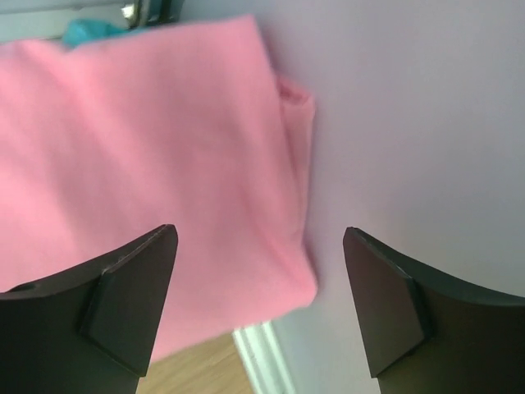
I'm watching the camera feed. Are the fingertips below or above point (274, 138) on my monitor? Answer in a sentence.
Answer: The fingertips appear below point (274, 138) in the camera image.
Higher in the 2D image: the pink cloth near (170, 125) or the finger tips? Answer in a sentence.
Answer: In the 2D image, the pink cloth near (170, 125) appears higher than the finger tips.
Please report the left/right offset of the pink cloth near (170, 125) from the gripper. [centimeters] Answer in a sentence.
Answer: In the left-right direction, the pink cloth near (170, 125) is displaced from the claw by 5.3 cm left.
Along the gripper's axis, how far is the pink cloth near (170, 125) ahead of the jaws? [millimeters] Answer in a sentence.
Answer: The approach-axis offset between the TCP and the pink cloth near (170, 125) is 73 mm.
